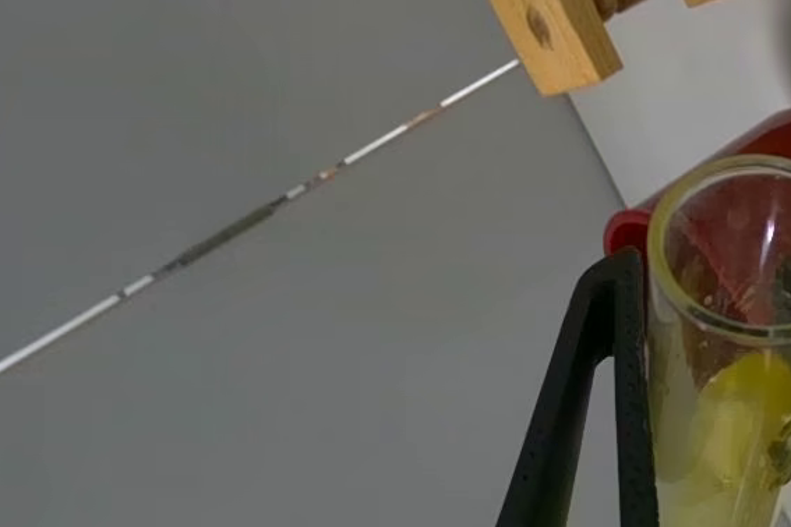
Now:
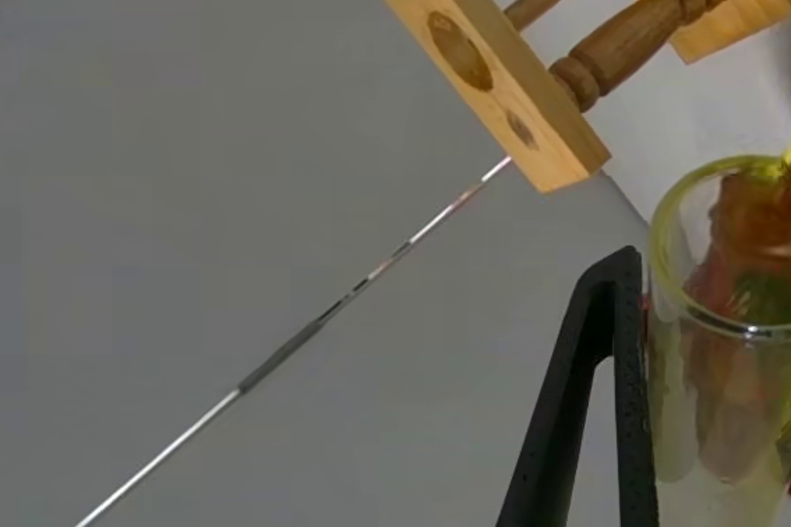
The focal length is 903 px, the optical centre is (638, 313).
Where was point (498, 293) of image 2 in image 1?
[454, 210]
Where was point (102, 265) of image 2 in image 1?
[55, 110]
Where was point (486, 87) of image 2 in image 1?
out of view
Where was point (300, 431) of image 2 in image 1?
[235, 314]
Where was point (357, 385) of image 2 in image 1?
[300, 277]
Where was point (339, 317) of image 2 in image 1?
[292, 206]
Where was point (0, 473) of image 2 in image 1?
out of view
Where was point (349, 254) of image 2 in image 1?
[312, 145]
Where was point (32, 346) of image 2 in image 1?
out of view
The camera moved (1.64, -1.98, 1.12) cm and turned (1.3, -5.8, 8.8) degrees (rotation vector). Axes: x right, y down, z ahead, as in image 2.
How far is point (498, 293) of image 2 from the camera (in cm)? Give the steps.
In image 1: (454, 210)
Lens distortion: small
Corrected for the turn = (454, 210) rotated by (-1.3, 5.8, -8.8) degrees = (536, 254)
Disparity in y = 254 - 293 = -39 px
Pixels from centre = 254 - 313 = -59 px
Depth = (focal length × move down - pixels from centre × move ahead) / disparity = (903 × (-1.98) - (-59) × 1.12) / (-39) = (-1787.94 - (-66.08)) / (-39) = -1721.86 / (-39) = 44.2 cm
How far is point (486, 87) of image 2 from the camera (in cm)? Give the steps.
In image 1: out of view, so can't triangulate
Estimated depth ≈ 22.4 cm
